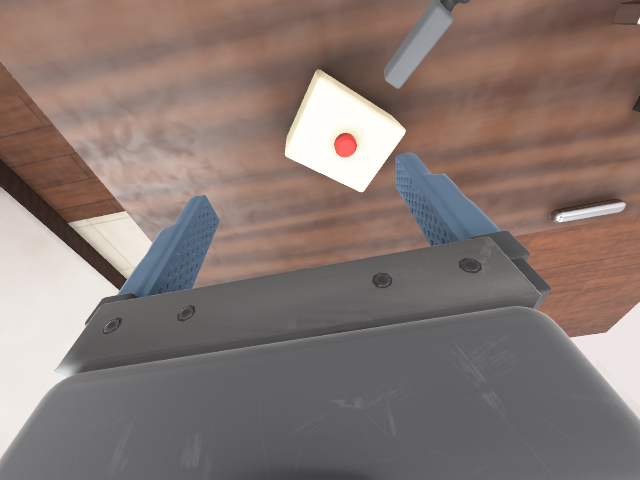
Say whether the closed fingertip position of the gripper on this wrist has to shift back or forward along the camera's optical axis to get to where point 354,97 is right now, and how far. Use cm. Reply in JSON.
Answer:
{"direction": "forward", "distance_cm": 7.9}

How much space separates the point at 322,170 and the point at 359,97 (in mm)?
78

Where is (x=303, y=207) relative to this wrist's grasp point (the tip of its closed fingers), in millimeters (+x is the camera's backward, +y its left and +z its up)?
(-215, 13, 18)

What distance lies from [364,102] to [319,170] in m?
0.077

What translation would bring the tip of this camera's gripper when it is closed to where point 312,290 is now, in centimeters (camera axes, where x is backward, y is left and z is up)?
(8.7, -0.9, -4.2)

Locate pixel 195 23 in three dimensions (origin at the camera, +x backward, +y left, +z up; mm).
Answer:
(-229, 114, 198)

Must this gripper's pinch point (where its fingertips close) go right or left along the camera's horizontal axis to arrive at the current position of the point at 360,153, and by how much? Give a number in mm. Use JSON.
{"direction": "right", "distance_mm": 53}

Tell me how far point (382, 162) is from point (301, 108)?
0.331ft

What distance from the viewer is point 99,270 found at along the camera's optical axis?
1.485 m

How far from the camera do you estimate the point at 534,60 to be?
264mm

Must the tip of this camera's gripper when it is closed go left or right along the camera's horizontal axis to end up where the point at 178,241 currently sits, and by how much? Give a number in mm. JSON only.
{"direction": "left", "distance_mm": 54}

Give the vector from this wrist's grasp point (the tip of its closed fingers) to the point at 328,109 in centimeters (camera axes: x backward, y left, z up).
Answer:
(-8.3, -1.9, 9.1)

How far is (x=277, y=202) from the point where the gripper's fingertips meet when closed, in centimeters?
21.4

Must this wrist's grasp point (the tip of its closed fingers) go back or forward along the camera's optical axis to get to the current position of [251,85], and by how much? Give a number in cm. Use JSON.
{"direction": "forward", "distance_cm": 11.4}

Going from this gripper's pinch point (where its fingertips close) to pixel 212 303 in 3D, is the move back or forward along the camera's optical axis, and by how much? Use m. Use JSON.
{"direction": "back", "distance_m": 0.084}

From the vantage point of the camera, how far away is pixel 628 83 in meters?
0.284

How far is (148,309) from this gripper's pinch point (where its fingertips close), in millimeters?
101

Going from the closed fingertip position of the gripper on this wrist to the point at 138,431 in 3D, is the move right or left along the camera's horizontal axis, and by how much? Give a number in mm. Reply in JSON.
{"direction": "left", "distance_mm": 22}

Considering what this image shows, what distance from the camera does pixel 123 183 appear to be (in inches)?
12.76

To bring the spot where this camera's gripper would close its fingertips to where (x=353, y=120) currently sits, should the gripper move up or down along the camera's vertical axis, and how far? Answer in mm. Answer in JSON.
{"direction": "up", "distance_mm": 85}
